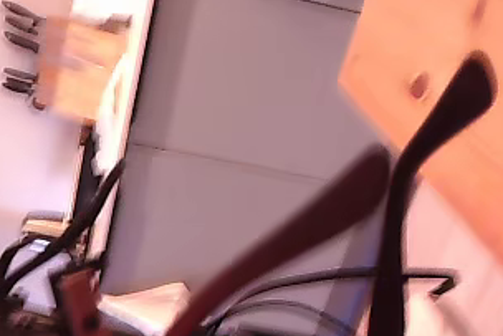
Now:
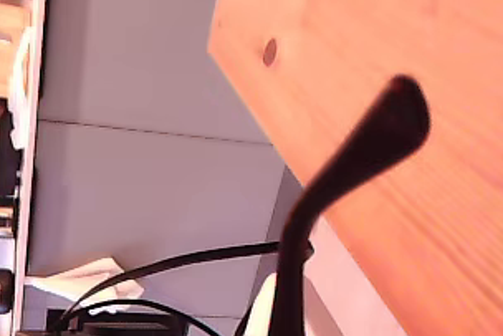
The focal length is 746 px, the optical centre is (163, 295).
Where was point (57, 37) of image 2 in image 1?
[153, 65]
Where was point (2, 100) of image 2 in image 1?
[89, 123]
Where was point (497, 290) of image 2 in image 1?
out of view
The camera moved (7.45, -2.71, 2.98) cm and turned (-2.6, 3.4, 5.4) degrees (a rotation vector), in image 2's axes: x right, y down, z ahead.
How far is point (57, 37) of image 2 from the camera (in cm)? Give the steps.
Same point in image 1: (153, 65)
Lens distortion: small
Corrected for the turn = (153, 65) rotated by (2.6, -3.4, -5.4) degrees = (85, 31)
Shift in x = 85 - 57 = 28 px
Pixels from centre = 85 - 163 = -78 px
Depth = (focal length * move right - pixels from centre * move ahead) / shift = (746 * 7.45 - (-78) * 2.98) / 28 = (5557.7 - (-232.44)) / 28 = 5790.14 / 28 = 206.8 cm
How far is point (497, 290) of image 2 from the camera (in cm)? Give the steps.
Same point in image 1: out of view, so can't triangulate
Depth ~ 31.2 cm
